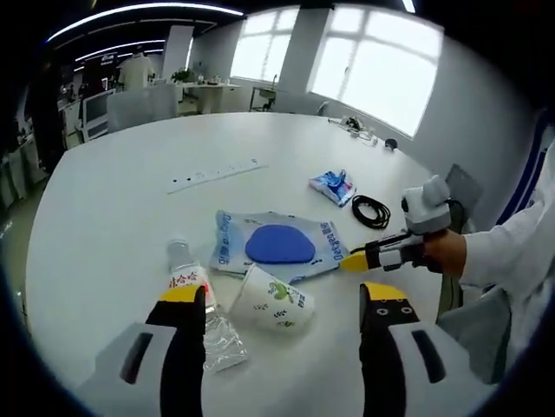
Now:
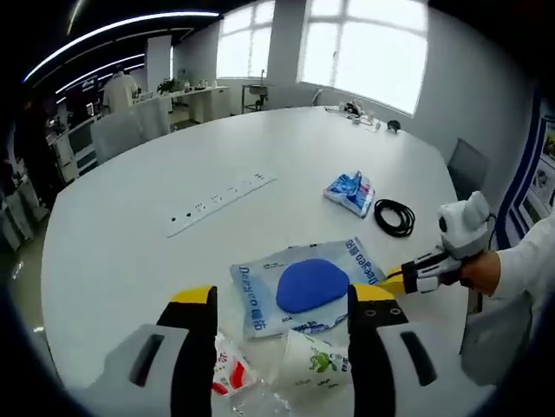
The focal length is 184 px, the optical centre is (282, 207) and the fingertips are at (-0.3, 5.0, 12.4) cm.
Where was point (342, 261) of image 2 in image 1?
[313, 235]
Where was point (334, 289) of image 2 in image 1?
[299, 254]
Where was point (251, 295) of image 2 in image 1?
[225, 235]
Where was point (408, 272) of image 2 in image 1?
[370, 247]
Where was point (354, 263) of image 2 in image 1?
[324, 240]
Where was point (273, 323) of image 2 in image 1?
[236, 263]
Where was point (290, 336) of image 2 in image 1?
[252, 268]
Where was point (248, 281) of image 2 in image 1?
[228, 226]
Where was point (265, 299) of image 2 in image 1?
[237, 243]
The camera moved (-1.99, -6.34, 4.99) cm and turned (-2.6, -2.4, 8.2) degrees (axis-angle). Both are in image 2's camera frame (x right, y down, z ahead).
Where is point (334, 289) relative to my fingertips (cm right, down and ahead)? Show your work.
Match in image 1: (299, 254)
Lens distortion: too large to triangulate
Depth by eye ≈ 23.3 cm
Right of the camera ≈ 7.3 cm
Down from the camera ≈ 11.6 cm
From the fingertips = (right, down, depth) − fingertips = (7.3, 11.6, 23.3) − (-0.3, 5.0, 12.4) = (7.6, 6.6, 10.9) cm
Between the fingers? no
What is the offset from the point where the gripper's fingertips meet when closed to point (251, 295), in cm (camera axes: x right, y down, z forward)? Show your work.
Match in image 1: (225, 235)
Lens distortion: too large to triangulate
Depth by eye ≈ 21.3 cm
Right of the camera ≈ -4.0 cm
Down from the camera ≈ 11.3 cm
From the fingertips = (right, down, depth) − fingertips = (-4.0, 11.3, 21.3) − (-0.3, 5.0, 12.4) = (-3.7, 6.3, 8.9) cm
Between the fingers? no
